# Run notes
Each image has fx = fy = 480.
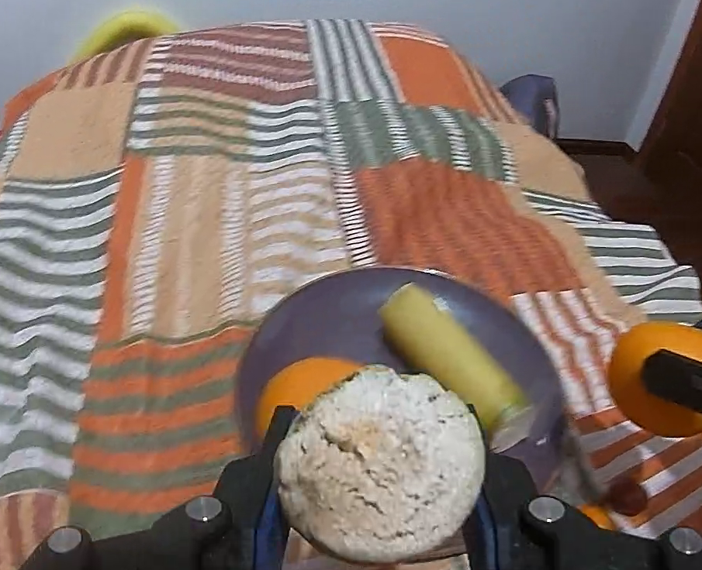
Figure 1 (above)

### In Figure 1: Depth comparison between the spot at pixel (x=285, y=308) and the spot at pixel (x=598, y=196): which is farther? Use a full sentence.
Comparing the spot at pixel (x=598, y=196) and the spot at pixel (x=285, y=308), the more distant object is the spot at pixel (x=598, y=196).

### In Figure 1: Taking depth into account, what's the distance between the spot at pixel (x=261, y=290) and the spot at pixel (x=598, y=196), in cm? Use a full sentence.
The 3D distance between the spot at pixel (x=261, y=290) and the spot at pixel (x=598, y=196) comes to 178.3 cm.

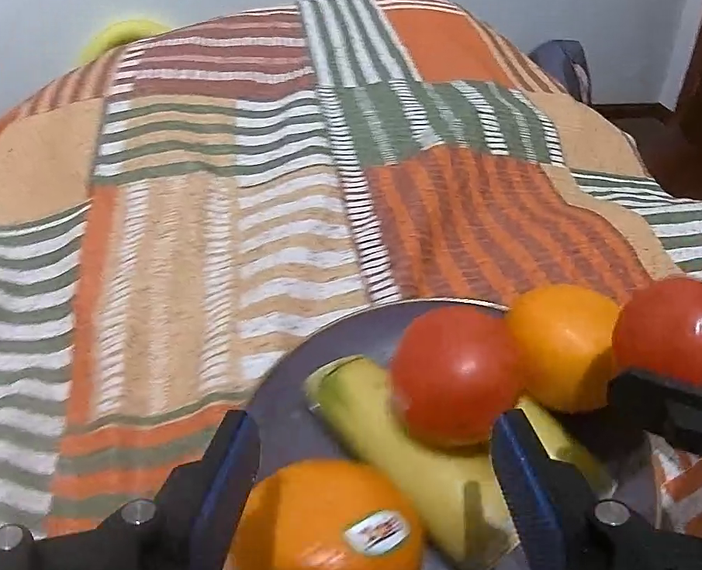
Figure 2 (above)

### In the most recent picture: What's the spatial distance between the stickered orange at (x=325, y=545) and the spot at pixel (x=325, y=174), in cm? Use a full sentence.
Taking depth into account, the stickered orange at (x=325, y=545) and the spot at pixel (x=325, y=174) are 26.8 cm apart.

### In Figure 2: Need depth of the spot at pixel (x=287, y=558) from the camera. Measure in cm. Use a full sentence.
The spot at pixel (x=287, y=558) appears at a camera distance of 12.8 cm.

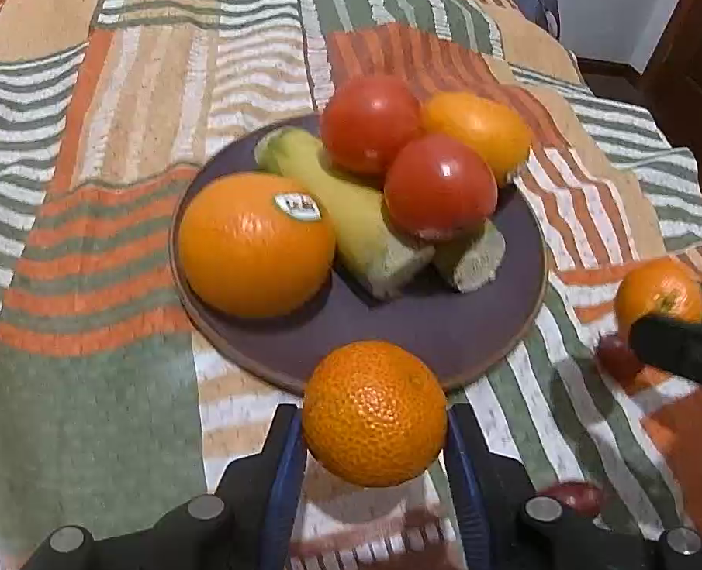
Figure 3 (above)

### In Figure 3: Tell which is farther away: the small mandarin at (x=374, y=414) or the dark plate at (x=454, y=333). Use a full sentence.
When the small mandarin at (x=374, y=414) and the dark plate at (x=454, y=333) are compared by camera distance, the farther is the dark plate.

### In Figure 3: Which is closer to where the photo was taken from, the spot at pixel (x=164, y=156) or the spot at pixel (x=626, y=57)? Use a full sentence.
Between the spot at pixel (x=164, y=156) and the spot at pixel (x=626, y=57), the one closer to the camera is the spot at pixel (x=164, y=156).

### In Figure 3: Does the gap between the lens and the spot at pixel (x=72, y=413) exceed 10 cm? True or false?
true

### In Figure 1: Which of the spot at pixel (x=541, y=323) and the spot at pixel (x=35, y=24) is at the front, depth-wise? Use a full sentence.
Comparing the spot at pixel (x=541, y=323) and the spot at pixel (x=35, y=24), the smaller distance from the camera belongs to the spot at pixel (x=541, y=323).

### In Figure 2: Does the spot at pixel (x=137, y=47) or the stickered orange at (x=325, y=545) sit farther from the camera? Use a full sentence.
Of the spot at pixel (x=137, y=47) and the stickered orange at (x=325, y=545), the more distant from the viewpoint is the spot at pixel (x=137, y=47).

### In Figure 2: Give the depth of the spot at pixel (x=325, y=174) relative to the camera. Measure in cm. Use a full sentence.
The image puts the spot at pixel (x=325, y=174) at a depth of 34.3 cm.

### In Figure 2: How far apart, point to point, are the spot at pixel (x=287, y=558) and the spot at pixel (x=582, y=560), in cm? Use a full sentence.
The vector from the spot at pixel (x=287, y=558) to the spot at pixel (x=582, y=560) has a length of 9.5 cm.

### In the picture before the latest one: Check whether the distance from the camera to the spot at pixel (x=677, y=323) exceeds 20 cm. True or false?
false

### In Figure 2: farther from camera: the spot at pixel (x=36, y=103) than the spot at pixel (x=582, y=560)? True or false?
true

